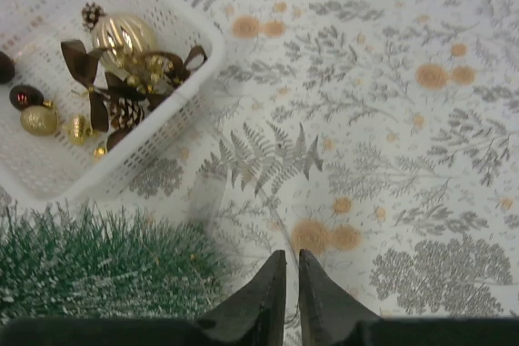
Would turning the camera left reduce the error in centring the tree seen at <100, 264>?
(A) no (B) yes
-> (B)
Plotting raw top-origin pixel (x, y) centers on a standard y-up chart, which point sits nearer the chart's top, the gold bauble seen at <123, 37> or the tree seen at <100, 264>?
(A) the tree (B) the gold bauble
-> (A)
For someone behind the camera facing the same way, is the basket seen at <54, 173> on their left-hand side?
(A) no (B) yes
-> (B)
If objects in the photo were listed from top to bottom, which of the tree seen at <100, 264> or the gold bauble seen at <123, 37> would come earlier?
(A) the gold bauble (B) the tree
-> (A)
Pushed sideways the short way to the frame's border, which border does the basket seen at <54, 173> hit, right or left?
(A) right (B) left
-> (B)
Which side should I shove the tree seen at <100, 264> from, right or left, so it slides out of the frame across the more distant side edge?
(A) left (B) right
-> (A)
